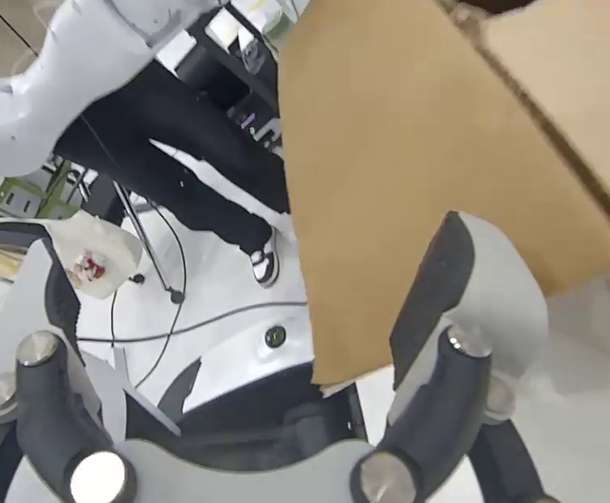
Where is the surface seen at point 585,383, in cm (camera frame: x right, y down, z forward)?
(15.2, 7.3, 23.0)

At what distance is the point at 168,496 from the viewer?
6.0cm

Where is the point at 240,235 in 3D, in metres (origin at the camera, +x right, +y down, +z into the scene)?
(-0.214, -0.026, 1.232)

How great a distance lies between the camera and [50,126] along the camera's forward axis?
0.522 metres

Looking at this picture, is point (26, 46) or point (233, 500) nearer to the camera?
point (233, 500)

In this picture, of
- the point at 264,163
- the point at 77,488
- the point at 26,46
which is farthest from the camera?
the point at 264,163

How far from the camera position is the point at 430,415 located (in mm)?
70

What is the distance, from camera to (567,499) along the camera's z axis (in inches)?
8.57

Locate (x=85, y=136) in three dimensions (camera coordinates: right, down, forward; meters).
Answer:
(-0.532, -0.260, 0.859)

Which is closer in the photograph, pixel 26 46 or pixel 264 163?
pixel 26 46

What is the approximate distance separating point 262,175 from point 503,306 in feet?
3.695

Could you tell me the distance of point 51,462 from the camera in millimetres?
62

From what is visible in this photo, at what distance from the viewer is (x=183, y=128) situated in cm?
101.3

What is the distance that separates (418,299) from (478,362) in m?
0.022

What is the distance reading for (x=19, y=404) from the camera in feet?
0.226

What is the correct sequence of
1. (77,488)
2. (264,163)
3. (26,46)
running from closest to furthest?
(77,488)
(26,46)
(264,163)

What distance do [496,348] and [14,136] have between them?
65.4 cm

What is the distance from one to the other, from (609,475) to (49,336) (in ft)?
0.854

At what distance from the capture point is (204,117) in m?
1.035

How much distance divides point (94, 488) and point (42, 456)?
0.014m

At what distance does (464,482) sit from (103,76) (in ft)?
1.825

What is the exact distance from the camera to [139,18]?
1.324ft
